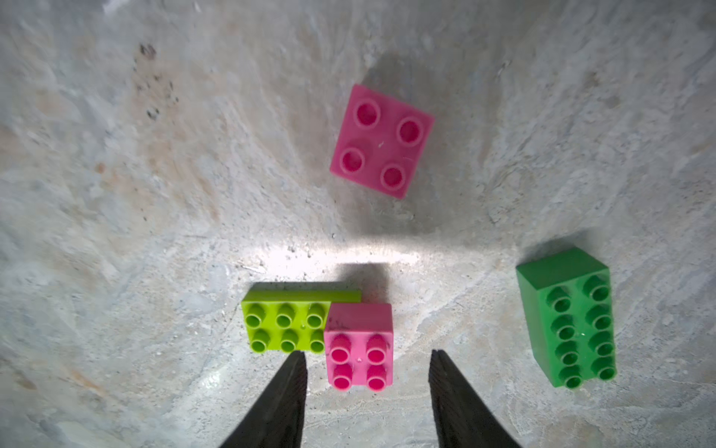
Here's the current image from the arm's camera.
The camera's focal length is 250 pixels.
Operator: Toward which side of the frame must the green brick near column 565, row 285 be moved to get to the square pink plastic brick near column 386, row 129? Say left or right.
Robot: left
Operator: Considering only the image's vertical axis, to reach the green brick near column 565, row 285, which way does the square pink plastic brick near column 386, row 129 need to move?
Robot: down
